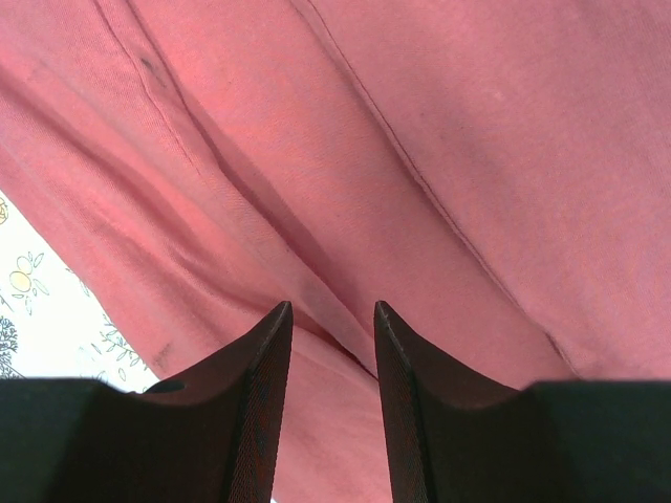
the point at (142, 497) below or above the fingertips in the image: below
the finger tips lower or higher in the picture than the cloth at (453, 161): lower
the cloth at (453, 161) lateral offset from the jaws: right by 0.04m
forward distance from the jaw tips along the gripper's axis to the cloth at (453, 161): 0.04m
